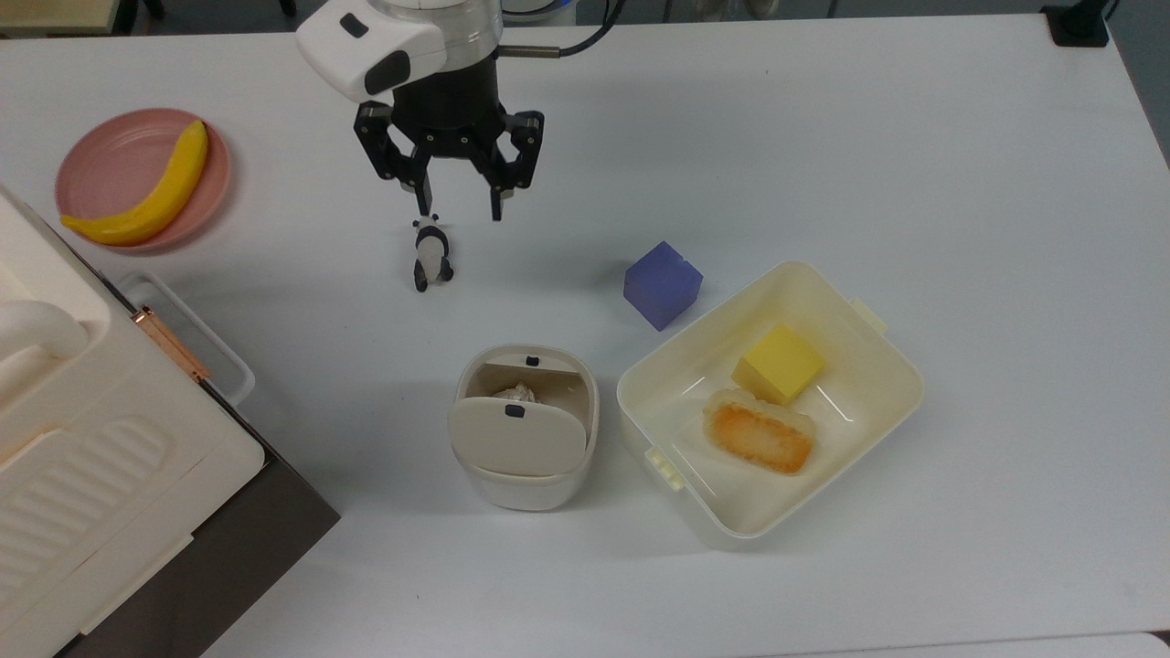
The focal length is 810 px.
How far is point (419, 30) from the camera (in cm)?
48.7
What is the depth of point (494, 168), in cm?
63.4
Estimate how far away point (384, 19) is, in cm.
49.1
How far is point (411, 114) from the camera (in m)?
0.566
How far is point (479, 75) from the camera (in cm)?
54.9
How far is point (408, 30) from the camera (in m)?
0.487
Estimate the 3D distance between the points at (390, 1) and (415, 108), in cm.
8.7
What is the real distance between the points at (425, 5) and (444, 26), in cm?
1.7
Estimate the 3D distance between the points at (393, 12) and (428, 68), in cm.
3.9
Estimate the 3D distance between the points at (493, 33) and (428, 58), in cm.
4.9
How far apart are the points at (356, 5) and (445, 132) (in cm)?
12.6
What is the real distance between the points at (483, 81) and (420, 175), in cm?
12.1
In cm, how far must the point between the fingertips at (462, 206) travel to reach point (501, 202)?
4.0
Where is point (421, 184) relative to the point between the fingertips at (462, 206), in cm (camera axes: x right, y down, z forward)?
-2.8, -1.4, -2.9
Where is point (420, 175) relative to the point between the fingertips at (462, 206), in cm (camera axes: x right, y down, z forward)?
-2.6, -1.8, -4.8
